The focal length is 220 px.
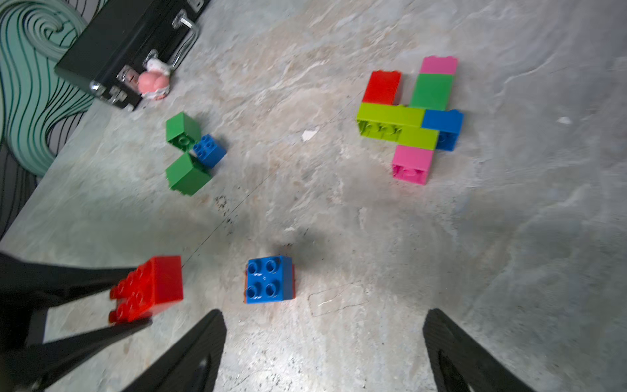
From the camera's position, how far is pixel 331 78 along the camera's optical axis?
30.9 centimetres

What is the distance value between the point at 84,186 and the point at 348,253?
1.553 feet

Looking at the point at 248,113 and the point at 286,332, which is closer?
the point at 286,332

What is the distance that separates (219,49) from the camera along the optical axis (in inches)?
16.43

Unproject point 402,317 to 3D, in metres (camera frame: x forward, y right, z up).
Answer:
(0.191, 0.077, -0.097)

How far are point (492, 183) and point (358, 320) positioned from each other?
6.69 inches

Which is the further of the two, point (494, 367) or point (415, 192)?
point (415, 192)

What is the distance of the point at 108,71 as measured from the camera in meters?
0.39

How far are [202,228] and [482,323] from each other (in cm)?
30.3

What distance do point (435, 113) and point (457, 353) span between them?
196 mm

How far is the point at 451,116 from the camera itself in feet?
0.67

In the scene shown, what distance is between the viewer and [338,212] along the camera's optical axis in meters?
0.24

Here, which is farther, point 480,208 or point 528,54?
point 528,54

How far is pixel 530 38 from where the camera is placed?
238mm

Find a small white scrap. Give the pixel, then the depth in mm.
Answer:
(309, 135), 287 mm

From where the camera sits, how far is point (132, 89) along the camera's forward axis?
42.3cm

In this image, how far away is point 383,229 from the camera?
0.722ft

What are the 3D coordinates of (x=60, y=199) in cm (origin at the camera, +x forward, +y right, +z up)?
(41.1, -45.0, -0.6)
